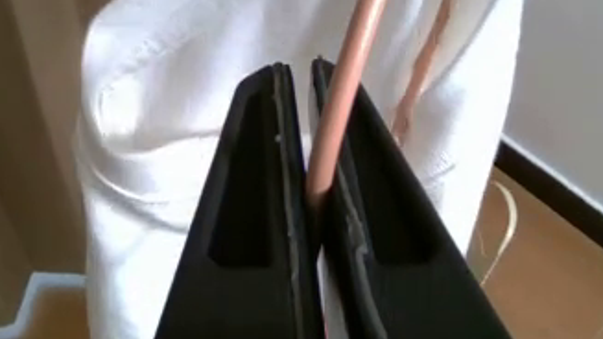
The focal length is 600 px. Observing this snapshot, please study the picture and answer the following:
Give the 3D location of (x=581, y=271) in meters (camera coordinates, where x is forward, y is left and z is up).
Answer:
(1.477, -0.656, -0.237)

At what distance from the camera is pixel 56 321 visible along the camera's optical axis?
48.08 inches

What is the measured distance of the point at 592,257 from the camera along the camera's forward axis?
1.510 m

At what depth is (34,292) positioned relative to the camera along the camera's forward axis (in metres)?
1.251

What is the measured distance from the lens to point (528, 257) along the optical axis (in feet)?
4.896

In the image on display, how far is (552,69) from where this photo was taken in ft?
4.881

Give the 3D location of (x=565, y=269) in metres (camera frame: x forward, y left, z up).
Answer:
(1.476, -0.618, -0.233)

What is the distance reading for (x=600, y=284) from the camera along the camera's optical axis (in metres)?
1.460

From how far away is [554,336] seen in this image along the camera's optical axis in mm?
1361

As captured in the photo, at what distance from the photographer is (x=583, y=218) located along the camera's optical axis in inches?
63.14

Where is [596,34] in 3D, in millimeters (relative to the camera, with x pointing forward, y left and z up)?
(1360, -660, 306)

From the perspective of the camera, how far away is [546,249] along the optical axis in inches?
59.47
